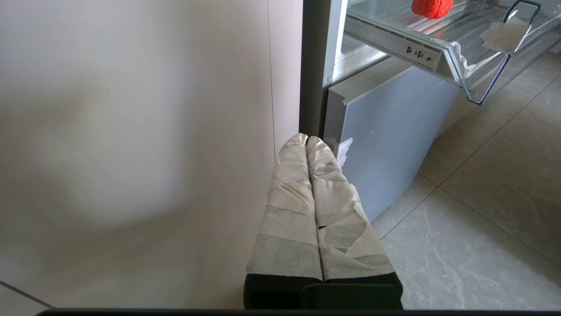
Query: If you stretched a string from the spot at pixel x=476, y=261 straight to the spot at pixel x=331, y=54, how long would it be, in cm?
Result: 108.8 cm
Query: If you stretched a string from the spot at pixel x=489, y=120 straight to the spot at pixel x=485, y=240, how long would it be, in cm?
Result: 83.3 cm
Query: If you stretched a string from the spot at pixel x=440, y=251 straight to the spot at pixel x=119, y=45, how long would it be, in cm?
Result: 127.7 cm
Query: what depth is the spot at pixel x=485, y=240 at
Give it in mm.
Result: 1180 mm
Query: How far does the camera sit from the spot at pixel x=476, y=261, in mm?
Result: 1120 mm
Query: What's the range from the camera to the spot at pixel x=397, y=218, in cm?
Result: 125.4 cm
